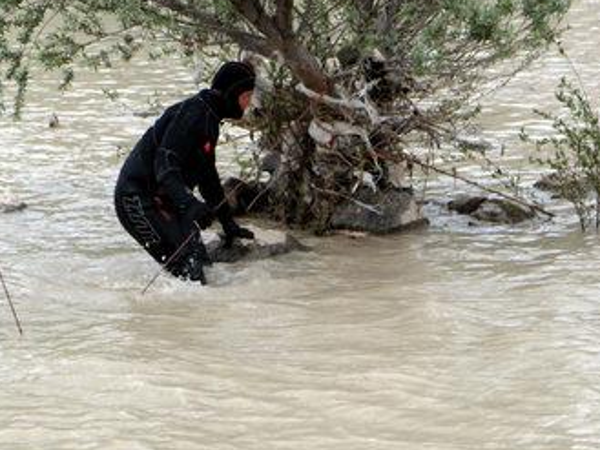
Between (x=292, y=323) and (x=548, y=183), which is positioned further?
(x=548, y=183)

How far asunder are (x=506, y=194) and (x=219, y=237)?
7.72 ft

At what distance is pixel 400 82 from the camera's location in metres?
11.1

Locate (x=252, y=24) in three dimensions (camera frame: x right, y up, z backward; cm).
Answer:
(-31, 129, -1079)

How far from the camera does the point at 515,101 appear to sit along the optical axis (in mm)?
14786

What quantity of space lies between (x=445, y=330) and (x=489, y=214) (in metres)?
2.72

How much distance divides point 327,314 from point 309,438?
2.11 meters

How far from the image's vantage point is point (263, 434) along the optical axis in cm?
732

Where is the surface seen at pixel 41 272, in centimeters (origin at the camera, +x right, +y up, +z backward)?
(-162, -30, -1042)

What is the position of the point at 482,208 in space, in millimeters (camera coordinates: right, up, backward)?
(1248, 112, -11537)

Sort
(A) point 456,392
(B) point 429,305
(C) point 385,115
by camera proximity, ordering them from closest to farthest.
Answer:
(A) point 456,392, (B) point 429,305, (C) point 385,115

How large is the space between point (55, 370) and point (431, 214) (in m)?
4.11

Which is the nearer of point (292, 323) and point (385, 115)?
point (292, 323)

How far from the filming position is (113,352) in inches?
341

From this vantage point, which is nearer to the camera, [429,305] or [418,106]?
[429,305]

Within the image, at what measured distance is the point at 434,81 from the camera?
1115 centimetres

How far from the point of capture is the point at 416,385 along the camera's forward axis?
7970 mm

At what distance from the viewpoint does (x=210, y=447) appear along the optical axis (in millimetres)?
7167

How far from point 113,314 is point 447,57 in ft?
9.70

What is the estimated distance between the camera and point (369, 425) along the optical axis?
743cm

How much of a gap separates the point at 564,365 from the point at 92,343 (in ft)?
8.16

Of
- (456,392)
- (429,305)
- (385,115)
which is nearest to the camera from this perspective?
(456,392)

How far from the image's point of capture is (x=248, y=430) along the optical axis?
24.2ft
